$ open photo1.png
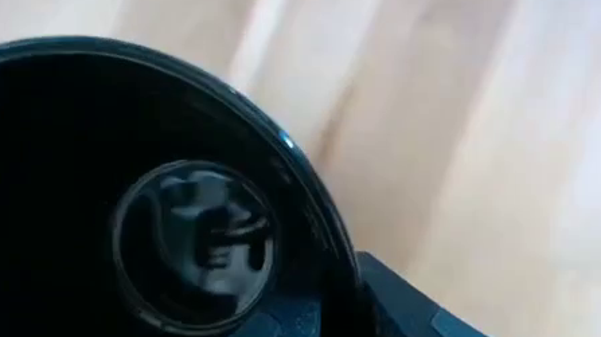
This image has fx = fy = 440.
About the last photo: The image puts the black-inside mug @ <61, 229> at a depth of 13.9 centimetres.
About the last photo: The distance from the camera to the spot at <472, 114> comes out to 17.5 centimetres.
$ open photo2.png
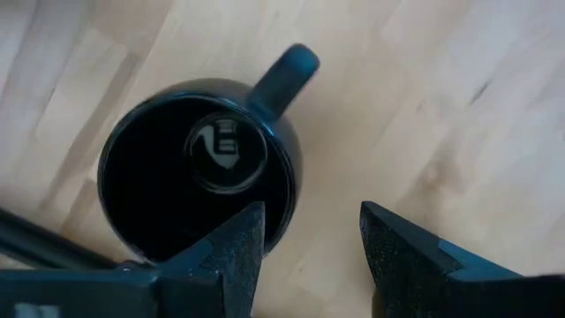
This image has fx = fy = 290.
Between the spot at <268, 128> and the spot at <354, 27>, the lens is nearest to the spot at <268, 128>.
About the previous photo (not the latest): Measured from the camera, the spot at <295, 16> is 17.3 centimetres away.
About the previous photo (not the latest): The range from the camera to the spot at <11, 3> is 16.8 centimetres.
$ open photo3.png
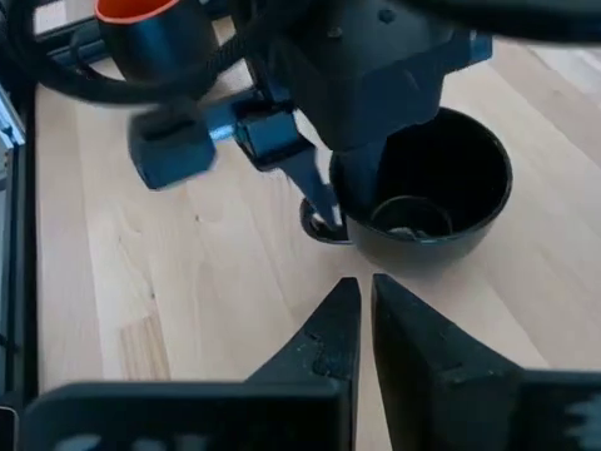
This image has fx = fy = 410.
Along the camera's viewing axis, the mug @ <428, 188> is 31.0 centimetres out.
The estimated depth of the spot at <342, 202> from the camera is 24.7 centimetres.
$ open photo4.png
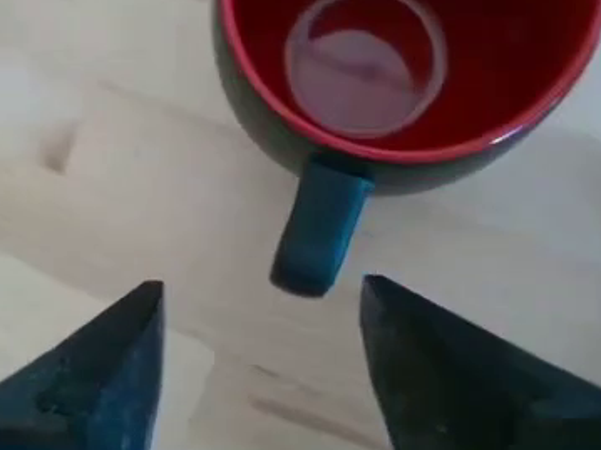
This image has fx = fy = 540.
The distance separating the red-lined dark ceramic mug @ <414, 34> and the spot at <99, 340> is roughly 19.1 centimetres.
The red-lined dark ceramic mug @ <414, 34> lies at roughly 22.4 centimetres from the camera.
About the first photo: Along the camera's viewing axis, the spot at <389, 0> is 17.4 centimetres out.
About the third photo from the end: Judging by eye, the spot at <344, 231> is 25.5 centimetres from the camera.
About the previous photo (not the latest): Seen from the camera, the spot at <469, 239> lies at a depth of 22.6 centimetres.
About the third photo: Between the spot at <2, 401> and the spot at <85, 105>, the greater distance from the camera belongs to the spot at <85, 105>.
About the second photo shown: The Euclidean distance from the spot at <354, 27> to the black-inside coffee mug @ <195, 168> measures 16.2 centimetres.
